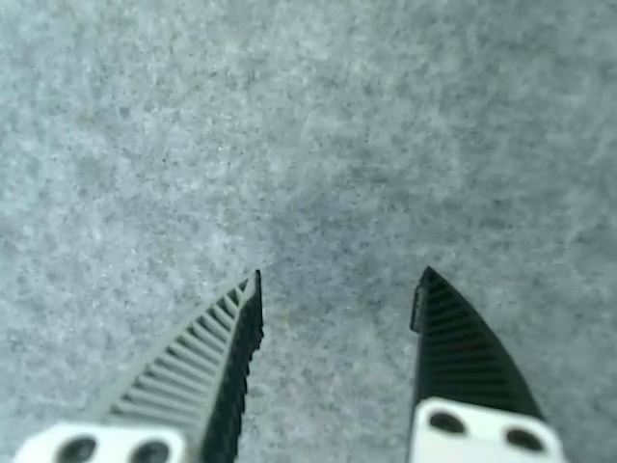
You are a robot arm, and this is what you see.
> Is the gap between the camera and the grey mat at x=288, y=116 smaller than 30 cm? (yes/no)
yes
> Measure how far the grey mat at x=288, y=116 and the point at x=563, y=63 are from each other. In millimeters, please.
approximately 68 mm
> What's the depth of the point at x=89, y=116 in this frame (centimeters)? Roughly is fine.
approximately 12 cm
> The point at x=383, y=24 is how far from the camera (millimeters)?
approximately 108 mm
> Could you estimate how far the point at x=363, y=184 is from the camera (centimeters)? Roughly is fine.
approximately 12 cm
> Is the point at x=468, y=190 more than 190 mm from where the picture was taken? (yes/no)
no
